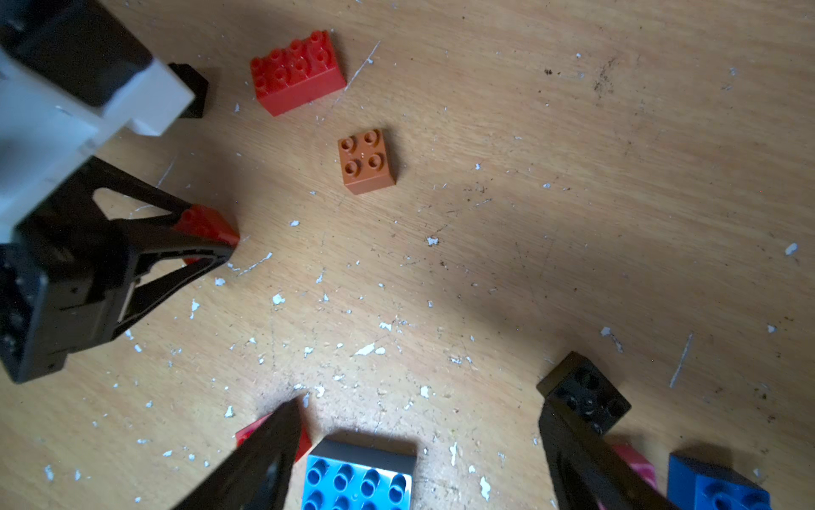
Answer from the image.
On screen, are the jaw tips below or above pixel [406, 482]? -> The jaw tips appear above pixel [406, 482] in the picture.
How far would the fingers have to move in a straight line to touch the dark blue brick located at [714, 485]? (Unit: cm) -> I estimate 16.5 cm.
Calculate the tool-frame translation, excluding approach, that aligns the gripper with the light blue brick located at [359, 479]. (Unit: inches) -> You'd move 1.2 in left and 3.7 in down.
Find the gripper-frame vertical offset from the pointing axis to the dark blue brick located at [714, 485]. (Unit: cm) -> Move 7.1 cm down.
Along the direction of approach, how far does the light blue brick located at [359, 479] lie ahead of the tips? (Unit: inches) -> 1.1 in or so.
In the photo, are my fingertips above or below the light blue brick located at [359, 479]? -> The fingertips appear above the light blue brick located at [359, 479] in the photo.
